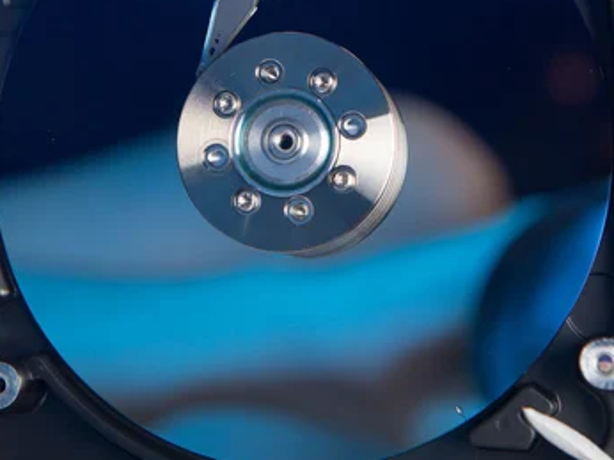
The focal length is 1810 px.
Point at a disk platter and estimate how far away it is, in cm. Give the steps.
Location: (341, 302)
Edges: (6, 254), (602, 89)
Size in the image = √((602 - 6)² + (254 - 89)²) = 618 px
True size ≈ 9.3 cm
Distance = focal length × true size / size in the image = 1810 × 9.3 / 618 = 27.2 cm
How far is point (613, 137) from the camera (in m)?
0.265
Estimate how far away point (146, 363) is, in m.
0.275
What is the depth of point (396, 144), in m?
0.273
